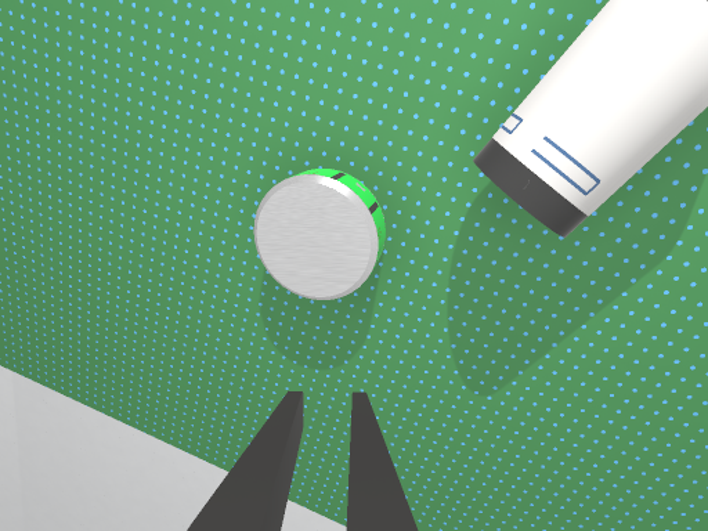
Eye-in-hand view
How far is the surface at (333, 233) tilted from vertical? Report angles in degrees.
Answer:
90 deg.
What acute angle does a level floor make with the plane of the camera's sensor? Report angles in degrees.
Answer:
25 deg.
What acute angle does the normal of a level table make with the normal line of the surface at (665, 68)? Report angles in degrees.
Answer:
0 deg.
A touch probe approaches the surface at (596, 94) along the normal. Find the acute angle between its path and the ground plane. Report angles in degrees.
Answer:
66 deg.
